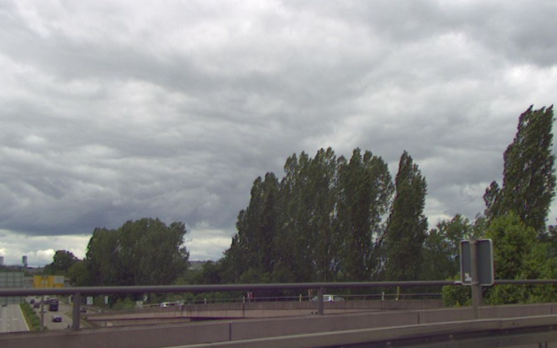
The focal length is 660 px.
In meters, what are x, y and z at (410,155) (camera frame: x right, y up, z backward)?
(14.06, 1.69, -73.17)

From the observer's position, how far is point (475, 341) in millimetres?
6948

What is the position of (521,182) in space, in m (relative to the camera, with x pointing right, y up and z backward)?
(19.73, -0.91, -56.25)

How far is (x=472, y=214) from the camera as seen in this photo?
69.0 meters

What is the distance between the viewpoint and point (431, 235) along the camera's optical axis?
67586 millimetres

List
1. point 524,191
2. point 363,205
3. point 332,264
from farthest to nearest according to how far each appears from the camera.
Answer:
1. point 332,264
2. point 363,205
3. point 524,191

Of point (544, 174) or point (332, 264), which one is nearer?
point (544, 174)

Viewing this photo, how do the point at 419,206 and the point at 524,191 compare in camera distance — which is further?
the point at 419,206

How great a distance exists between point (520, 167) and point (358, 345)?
53.4 m

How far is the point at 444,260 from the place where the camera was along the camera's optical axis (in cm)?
6830

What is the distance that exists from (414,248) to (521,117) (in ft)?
48.5

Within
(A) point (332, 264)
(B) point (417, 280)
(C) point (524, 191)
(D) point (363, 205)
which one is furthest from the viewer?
(A) point (332, 264)

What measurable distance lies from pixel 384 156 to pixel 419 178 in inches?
563

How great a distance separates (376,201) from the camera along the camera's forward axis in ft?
246

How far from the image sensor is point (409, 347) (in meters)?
6.26

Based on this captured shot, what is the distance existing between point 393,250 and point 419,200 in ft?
17.5

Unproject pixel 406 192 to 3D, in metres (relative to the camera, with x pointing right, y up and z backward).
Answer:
(12.27, -1.86, -65.21)

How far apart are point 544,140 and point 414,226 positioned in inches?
565

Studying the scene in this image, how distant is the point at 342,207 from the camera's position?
77033 millimetres

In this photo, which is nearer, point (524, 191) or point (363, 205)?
point (524, 191)

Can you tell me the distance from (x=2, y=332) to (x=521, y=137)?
185 ft

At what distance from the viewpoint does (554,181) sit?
182 feet

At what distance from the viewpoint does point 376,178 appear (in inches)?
3144
